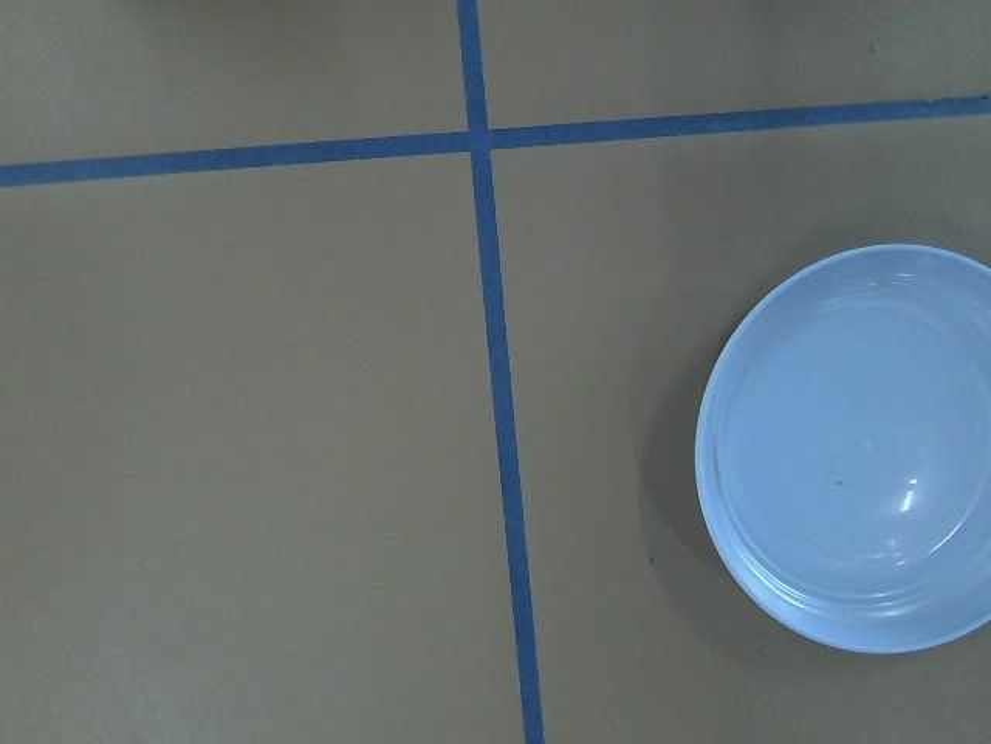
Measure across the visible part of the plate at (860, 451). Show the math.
Actual size: about 19.4 cm
Edges: (843, 253), (843, 648)
Apparent size = 648 - 253 = 395 px
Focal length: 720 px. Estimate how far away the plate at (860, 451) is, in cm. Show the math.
Distance from the camera = focal length * actual size / apparent size = 720 * 19.4 / 395 = 35.4 cm
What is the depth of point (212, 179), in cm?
34.7
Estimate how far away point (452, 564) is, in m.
0.365
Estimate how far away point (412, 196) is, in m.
0.354
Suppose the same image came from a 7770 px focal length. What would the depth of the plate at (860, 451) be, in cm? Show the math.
Distance from the camera = focal length * actual size / apparent size = 7770 * 19.4 / 395 = 381.6 cm
